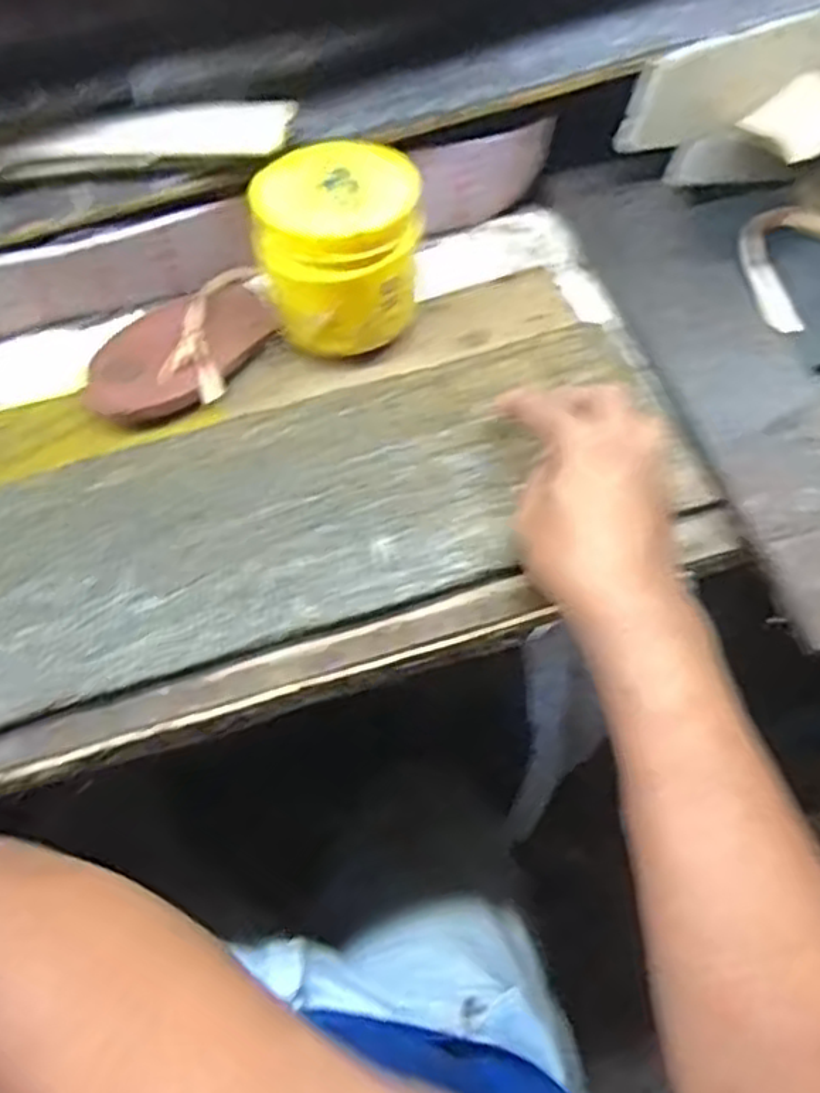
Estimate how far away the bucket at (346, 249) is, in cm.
54.3
